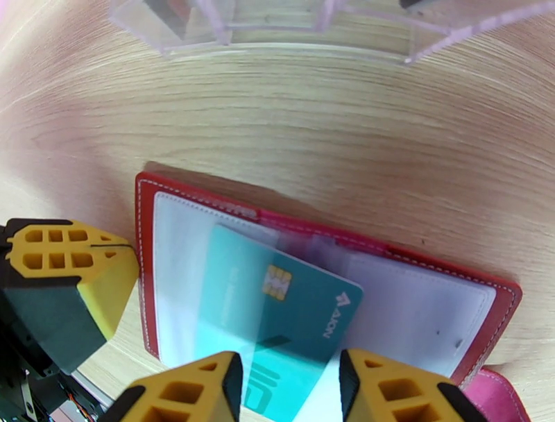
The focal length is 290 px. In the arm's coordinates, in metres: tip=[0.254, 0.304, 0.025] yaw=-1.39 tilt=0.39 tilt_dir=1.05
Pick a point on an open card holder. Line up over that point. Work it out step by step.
Open card holder: at (208, 197)
Spot straight below the gripper: (298, 351)
Gap right in the image ~ -0.035 m
Gap up in the image ~ 0.052 m
Image right, in the arm's axes = (cos(yaw), sin(yaw)) = (cos(-1.39), sin(-1.39)) = (0.180, -0.984)
Image up, in the arm's axes = (-sin(yaw), cos(yaw)) = (0.984, 0.180)
Move = gap right * image right + gap up * image up = -0.035 * (0.180, -0.984) + 0.052 * (0.984, 0.180) = (0.045, 0.044) m
New position = tip + move = (0.254, 0.304) + (0.045, 0.044) = (0.299, 0.348) m
Distance to move = sqrt(0.045**2 + 0.044**2) = 0.063 m
Lined up to begin with (within 0.02 m)? 0.063 >= 0.02, so no
